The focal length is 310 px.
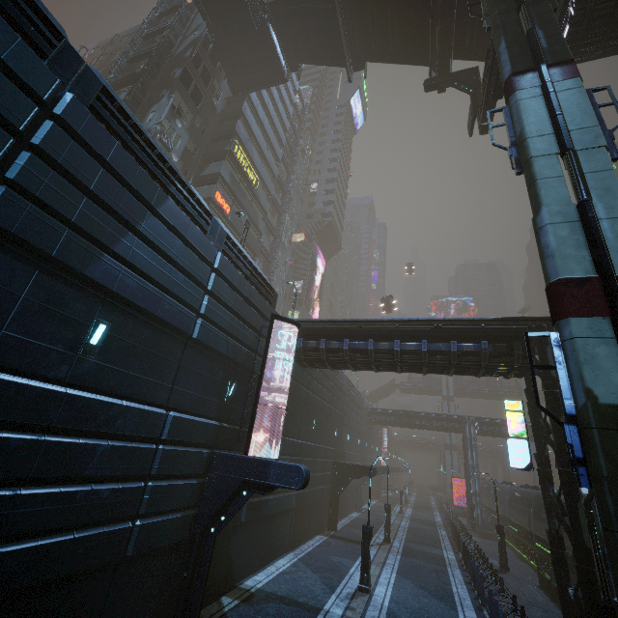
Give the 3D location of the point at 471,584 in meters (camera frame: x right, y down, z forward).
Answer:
(8.89, 15.06, 16.88)

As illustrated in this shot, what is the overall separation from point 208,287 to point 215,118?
29.3 metres

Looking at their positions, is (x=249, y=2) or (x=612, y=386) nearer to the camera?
(x=612, y=386)

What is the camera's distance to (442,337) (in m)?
15.4

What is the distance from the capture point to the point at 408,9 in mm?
20922

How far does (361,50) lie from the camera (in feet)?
84.8

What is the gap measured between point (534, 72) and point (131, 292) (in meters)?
15.6

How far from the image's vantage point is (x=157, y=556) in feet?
29.9

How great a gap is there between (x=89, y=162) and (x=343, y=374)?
28663 millimetres

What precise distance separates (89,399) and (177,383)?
2.98 metres

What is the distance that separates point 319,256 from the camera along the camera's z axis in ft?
231

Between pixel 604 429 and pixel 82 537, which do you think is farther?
pixel 82 537

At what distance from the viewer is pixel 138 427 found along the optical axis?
27.3ft

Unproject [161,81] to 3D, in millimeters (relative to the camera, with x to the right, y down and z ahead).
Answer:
(-12339, -19054, 25891)

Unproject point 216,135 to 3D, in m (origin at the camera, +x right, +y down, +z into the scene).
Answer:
(-9.41, -17.69, 31.53)

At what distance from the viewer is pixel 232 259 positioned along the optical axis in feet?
44.3

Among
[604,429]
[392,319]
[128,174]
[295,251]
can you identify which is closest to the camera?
[604,429]

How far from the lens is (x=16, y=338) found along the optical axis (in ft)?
19.7

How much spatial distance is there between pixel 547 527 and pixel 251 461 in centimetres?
2500

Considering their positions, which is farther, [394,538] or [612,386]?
[394,538]

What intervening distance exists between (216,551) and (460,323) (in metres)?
14.4

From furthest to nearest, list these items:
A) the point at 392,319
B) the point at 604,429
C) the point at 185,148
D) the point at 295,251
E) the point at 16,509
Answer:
the point at 295,251
the point at 185,148
the point at 392,319
the point at 604,429
the point at 16,509

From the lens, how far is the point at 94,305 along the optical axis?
746 centimetres
